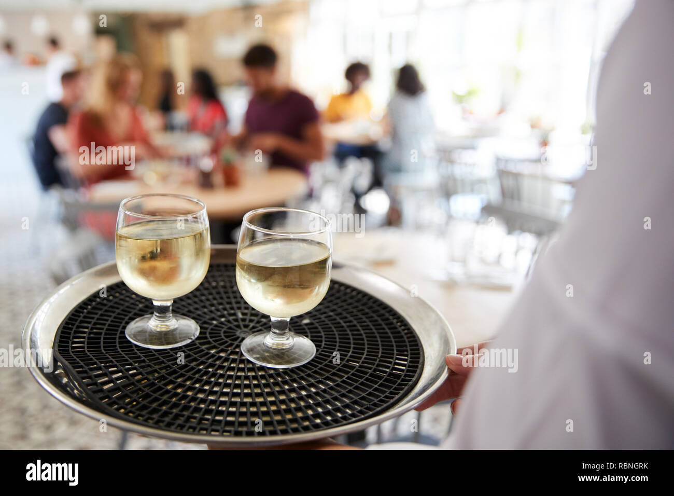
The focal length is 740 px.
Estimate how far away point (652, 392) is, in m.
0.497
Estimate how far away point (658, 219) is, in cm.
49.7
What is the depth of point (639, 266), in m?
0.498
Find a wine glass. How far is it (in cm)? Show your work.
Pixel: (282, 278)
Endpoints: (277, 368), (288, 208)
Apparent size = √((288 − 277)² + (368 − 208)²) = 160 px
True size ≈ 13.4 cm
Distance from the camera = focal length × true size ÷ apparent size = 740 × 13.4 ÷ 160 = 62.0 cm
